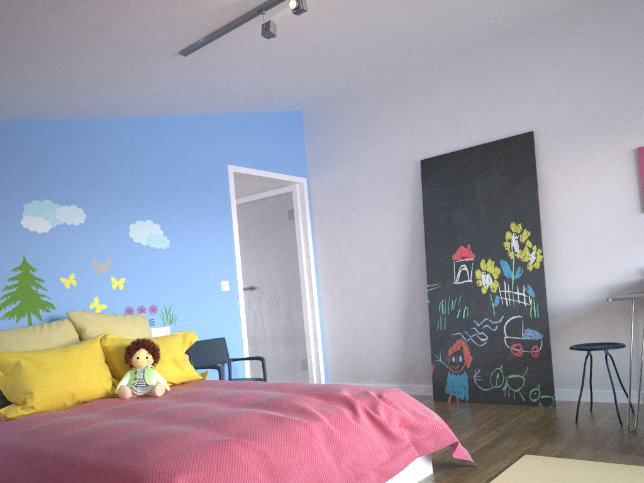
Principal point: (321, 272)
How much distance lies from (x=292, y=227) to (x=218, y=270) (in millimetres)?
1239

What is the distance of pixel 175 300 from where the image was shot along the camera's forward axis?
4225mm

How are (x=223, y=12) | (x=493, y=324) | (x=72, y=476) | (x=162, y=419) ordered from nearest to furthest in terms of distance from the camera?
(x=72, y=476), (x=162, y=419), (x=223, y=12), (x=493, y=324)

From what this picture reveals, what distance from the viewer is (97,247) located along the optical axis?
3782mm

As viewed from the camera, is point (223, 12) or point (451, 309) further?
point (451, 309)

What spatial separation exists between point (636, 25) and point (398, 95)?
1.86 m

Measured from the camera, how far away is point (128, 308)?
3915 mm

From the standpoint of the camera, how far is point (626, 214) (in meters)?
3.81

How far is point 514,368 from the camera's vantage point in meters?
4.12

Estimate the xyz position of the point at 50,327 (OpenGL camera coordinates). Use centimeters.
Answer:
(-158, -32, -324)

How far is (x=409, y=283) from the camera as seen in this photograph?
4892mm

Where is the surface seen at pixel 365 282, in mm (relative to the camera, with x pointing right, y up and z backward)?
(402, -98, -5195)

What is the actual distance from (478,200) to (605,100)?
3.60ft

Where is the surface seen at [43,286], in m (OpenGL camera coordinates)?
(-1.74, -0.09, -3.48)

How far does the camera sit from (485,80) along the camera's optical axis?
14.5ft

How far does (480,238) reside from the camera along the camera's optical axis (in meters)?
4.37

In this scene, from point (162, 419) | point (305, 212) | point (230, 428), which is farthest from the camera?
point (305, 212)

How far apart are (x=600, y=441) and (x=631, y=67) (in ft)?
8.21

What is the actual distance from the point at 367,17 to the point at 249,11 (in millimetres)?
816

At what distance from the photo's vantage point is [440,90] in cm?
467

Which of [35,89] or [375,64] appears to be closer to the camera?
[35,89]

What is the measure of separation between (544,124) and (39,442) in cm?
382

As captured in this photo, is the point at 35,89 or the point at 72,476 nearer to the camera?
the point at 72,476
